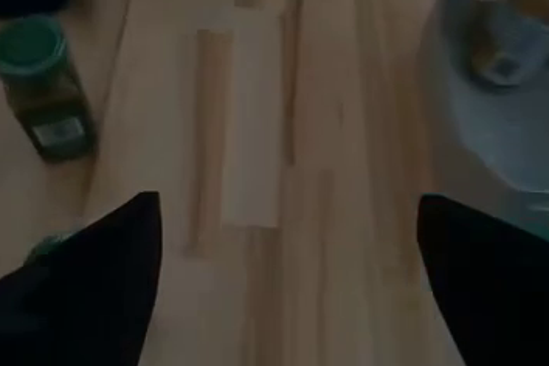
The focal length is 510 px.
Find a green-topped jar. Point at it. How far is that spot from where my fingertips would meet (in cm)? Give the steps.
Where the fingertips would meet: at (298, 212), depth ≈ 10.9 cm
Green-topped jar: at (27, 45), depth ≈ 29.1 cm
Ahead = object depth − fingertip depth = 29.1 − 10.9 = 18.2 cm
Right of the fingertips ≈ -13.9 cm
Down from the fingertips ≈ -6.5 cm
Total distance = √(ahead² + right² + down²) = √(18.2² + (-13.9)² + (-6.5)²) = 23.8 cm
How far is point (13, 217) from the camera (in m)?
0.346
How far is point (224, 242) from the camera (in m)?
0.349
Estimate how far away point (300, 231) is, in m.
0.357
